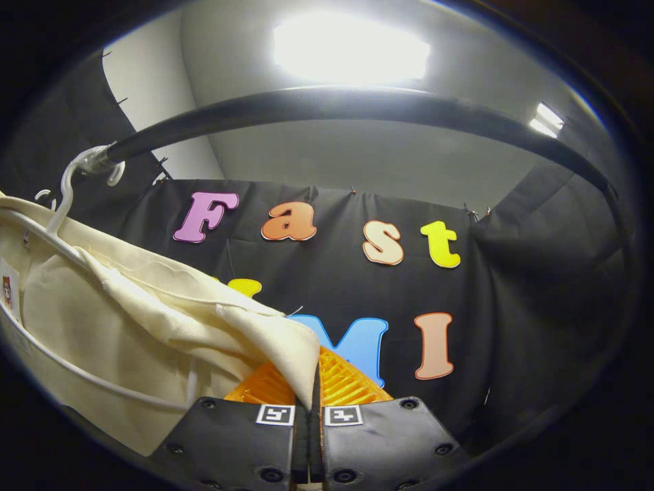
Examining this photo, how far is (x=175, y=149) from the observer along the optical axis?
1.551 m

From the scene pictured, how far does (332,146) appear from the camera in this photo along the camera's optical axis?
206.5 cm

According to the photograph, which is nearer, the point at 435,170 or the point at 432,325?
the point at 432,325

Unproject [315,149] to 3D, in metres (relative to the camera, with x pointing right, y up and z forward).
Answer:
(-0.110, 1.164, 2.133)

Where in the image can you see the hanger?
(66,198)

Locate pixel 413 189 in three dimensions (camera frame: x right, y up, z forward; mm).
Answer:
(1041, 756, 2379)

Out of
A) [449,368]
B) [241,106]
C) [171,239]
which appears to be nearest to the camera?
[241,106]

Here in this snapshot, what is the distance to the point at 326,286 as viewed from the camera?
728 mm

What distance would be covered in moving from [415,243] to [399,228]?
104mm

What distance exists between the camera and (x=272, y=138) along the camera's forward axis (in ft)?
6.696

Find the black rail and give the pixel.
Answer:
(349, 109)

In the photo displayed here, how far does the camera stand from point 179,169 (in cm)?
170.8

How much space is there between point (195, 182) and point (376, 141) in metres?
1.722

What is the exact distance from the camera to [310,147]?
2.117 meters

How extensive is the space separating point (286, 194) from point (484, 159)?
2.136 m

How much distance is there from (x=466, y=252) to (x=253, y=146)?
2358 mm

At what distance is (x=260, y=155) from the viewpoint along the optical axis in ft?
7.424

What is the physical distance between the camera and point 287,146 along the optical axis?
212.5 cm

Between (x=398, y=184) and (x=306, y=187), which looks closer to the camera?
(x=306, y=187)
